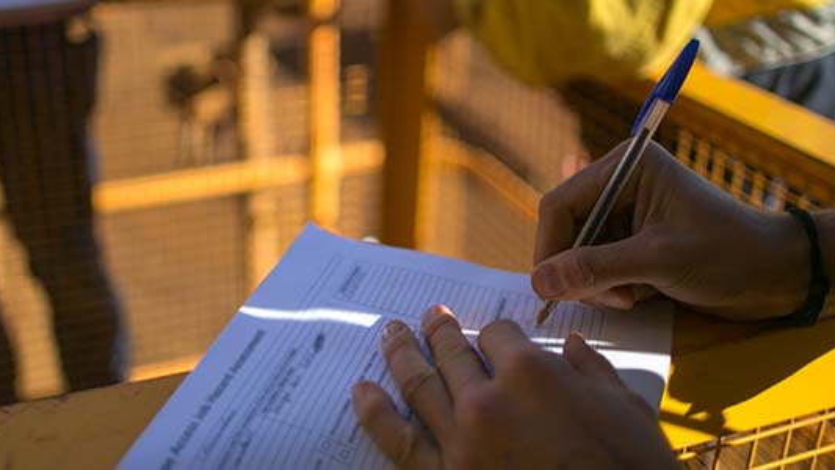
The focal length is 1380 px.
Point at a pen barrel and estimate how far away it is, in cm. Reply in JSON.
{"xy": [622, 173], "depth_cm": 63.1}
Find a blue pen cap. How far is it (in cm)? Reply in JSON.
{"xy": [671, 80], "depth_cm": 61.3}
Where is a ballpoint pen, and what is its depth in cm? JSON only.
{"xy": [633, 149], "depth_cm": 62.9}
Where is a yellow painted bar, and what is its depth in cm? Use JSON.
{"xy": [796, 133], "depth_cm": 87.9}
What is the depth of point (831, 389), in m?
0.620
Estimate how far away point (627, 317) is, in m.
0.650
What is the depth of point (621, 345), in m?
0.623
